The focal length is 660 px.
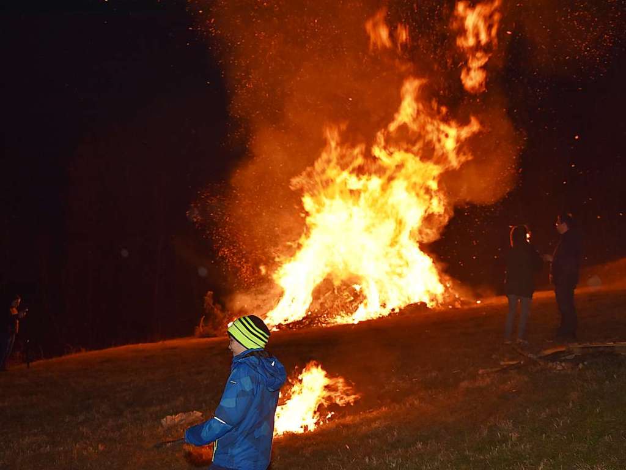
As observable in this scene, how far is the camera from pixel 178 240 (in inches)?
1823

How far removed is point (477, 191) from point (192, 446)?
28.0m

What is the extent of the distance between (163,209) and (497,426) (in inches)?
1630

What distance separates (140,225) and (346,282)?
94.9 ft

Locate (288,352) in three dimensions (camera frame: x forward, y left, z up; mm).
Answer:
(13719, 516, -2440)

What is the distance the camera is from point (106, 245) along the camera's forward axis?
4569 centimetres

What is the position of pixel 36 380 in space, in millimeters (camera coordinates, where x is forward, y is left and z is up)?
(12984, 5445, -2864)

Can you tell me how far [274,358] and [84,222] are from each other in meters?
43.1

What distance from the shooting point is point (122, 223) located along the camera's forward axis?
1802 inches

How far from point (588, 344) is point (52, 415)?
27.2 feet

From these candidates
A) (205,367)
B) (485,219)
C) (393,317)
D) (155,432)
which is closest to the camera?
(155,432)

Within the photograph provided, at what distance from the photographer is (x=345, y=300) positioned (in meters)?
20.1

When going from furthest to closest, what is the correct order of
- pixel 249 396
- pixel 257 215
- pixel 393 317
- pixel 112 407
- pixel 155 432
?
pixel 257 215
pixel 393 317
pixel 112 407
pixel 155 432
pixel 249 396

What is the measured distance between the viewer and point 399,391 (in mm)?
9797

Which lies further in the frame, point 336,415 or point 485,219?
point 485,219

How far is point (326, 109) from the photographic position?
79.2 ft

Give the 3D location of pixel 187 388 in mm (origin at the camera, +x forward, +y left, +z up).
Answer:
(11461, 2187, -2666)

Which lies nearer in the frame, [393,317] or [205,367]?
[205,367]

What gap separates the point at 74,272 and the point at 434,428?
4092 cm

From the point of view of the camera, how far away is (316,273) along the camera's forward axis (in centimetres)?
2086

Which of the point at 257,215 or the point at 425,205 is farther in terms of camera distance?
the point at 257,215

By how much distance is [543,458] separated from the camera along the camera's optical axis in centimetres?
570

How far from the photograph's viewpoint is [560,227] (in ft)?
35.4
